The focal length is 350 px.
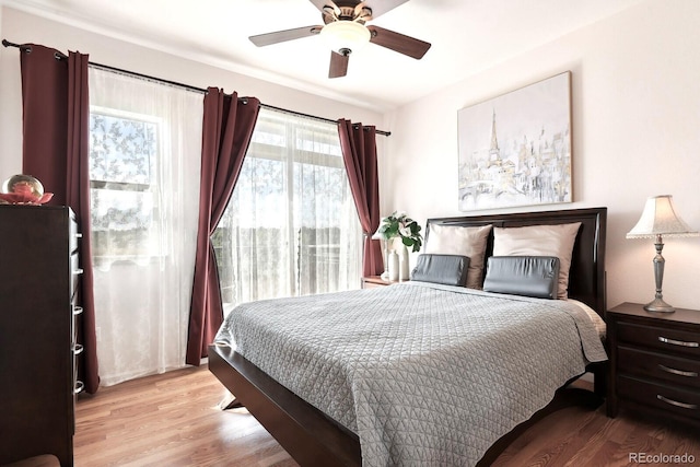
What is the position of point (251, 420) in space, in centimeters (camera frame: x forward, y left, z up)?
(216, 61, -115)

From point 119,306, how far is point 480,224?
9.99 feet

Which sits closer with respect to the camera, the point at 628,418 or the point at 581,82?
the point at 628,418

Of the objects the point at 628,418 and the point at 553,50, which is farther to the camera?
the point at 553,50

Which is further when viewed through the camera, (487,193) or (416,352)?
(487,193)

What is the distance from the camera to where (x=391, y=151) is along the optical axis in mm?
4430

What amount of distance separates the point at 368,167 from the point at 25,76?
9.77 ft

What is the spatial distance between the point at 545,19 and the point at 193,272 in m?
3.39

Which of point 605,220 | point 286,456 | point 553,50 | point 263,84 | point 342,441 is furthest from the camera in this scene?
point 263,84

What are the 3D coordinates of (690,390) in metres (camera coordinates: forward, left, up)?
(1.86, -1.80, -0.83)

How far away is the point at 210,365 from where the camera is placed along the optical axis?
221 cm

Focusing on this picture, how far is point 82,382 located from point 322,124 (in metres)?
3.04

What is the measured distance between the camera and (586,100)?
2682 mm

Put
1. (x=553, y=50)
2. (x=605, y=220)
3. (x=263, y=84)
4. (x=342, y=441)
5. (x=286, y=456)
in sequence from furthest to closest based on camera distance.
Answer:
1. (x=263, y=84)
2. (x=553, y=50)
3. (x=605, y=220)
4. (x=286, y=456)
5. (x=342, y=441)

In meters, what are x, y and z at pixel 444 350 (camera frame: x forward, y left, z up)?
(1.37, -0.37, -0.45)

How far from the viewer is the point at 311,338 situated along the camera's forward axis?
1564 mm

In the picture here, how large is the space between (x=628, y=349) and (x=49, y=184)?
3.83 m

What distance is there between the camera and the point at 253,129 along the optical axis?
3.22 m

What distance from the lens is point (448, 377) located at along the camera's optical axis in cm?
129

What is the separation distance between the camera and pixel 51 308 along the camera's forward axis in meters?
1.66

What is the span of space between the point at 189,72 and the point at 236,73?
427 mm

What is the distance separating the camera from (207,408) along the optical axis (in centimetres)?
231

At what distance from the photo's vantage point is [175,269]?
293 centimetres
